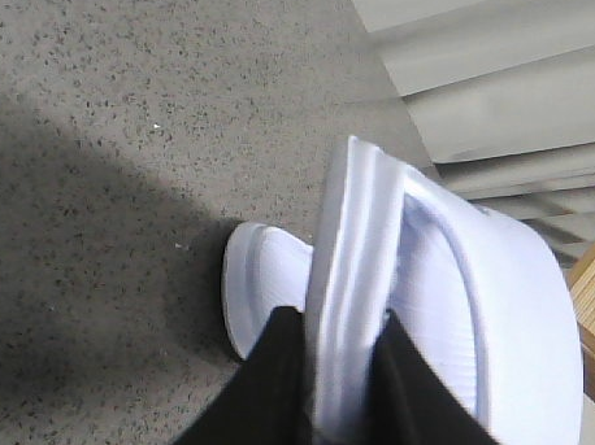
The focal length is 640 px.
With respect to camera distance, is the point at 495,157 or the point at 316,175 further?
the point at 495,157

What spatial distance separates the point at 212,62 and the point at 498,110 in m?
0.55

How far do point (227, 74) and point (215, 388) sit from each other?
0.617 ft

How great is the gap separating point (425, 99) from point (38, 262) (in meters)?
0.67

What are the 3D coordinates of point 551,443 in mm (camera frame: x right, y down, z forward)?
(52, 45, 133)

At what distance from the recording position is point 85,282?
10.91 inches

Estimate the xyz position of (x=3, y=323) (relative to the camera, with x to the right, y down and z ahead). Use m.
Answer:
(-0.104, 0.035, 0.239)

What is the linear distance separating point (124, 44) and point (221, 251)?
128mm

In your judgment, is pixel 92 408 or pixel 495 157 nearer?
pixel 92 408

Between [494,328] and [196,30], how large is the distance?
0.30m

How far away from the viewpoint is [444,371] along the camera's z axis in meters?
0.15

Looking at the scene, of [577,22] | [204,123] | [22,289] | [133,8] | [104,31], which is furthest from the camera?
[577,22]

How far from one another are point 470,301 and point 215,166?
0.882 ft

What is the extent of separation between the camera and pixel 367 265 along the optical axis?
9.9 cm

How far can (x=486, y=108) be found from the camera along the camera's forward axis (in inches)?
32.71

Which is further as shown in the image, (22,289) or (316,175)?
(316,175)

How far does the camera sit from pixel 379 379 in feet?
0.30

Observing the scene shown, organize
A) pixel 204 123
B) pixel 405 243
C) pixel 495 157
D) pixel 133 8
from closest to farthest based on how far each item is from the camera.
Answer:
1. pixel 405 243
2. pixel 133 8
3. pixel 204 123
4. pixel 495 157

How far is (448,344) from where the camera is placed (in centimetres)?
15.1

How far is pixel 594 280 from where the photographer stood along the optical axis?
100.5 centimetres

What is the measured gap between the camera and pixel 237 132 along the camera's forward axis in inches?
15.99

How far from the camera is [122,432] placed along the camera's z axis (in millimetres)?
291

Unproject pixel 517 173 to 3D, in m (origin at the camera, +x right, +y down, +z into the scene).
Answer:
(0.351, -0.078, 1.001)
